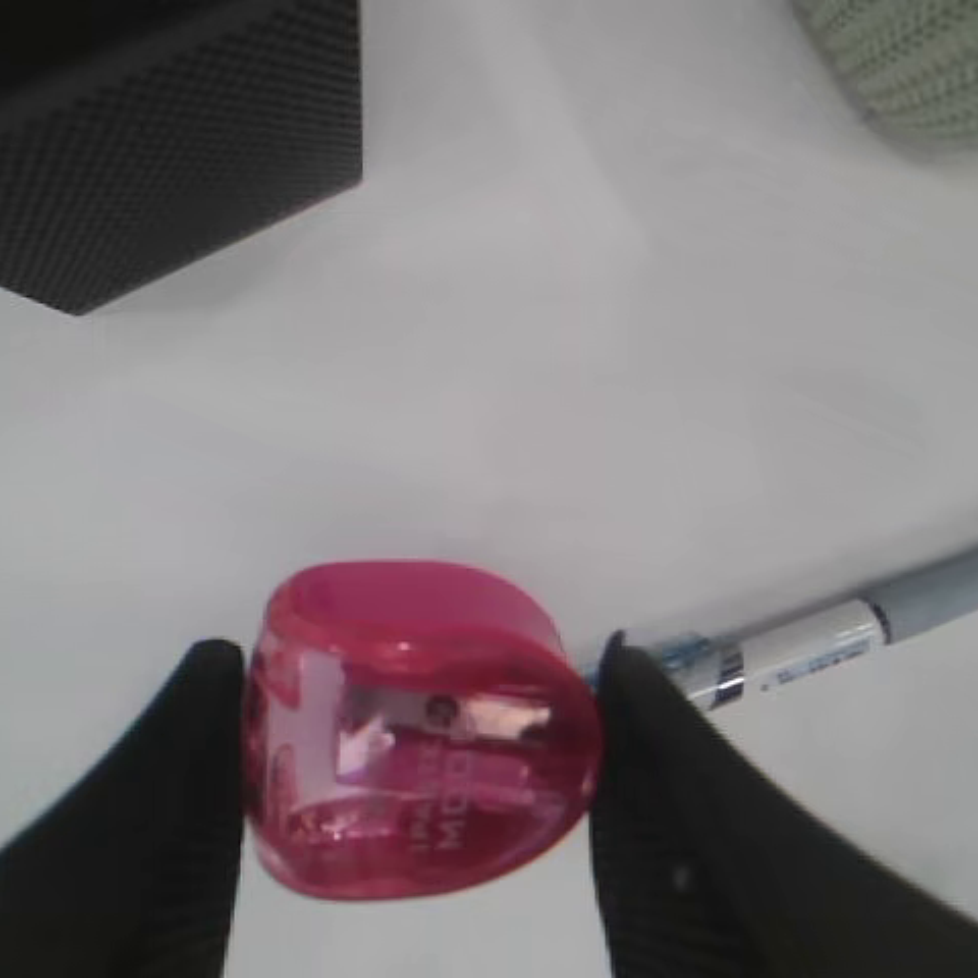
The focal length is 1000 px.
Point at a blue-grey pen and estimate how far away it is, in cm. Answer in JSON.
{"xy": [730, 671], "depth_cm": 21.6}
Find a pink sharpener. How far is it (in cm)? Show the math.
Position in the image: (422, 724)
Endpoints: (245, 730), (600, 730)
Apparent span = 600 − 245 = 355 px
Physical span ≈ 3.6 cm
Depth = focal length × physical span / apparent span = 1000 × 3.6 / 355 = 10.1 cm
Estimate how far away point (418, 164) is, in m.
0.217
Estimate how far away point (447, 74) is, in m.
0.217
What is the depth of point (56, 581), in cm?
21.8
